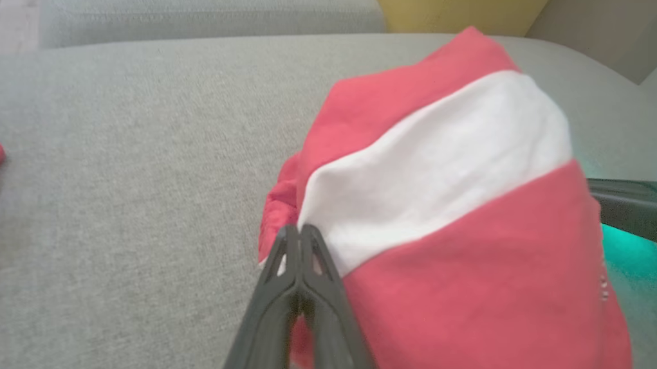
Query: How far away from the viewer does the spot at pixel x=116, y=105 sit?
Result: About 7.9 in.
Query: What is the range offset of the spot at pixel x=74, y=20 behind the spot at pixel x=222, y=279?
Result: About 9.2 in.
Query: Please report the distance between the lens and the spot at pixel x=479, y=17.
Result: About 24.2 in.
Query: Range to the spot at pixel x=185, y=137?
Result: About 7.6 in.
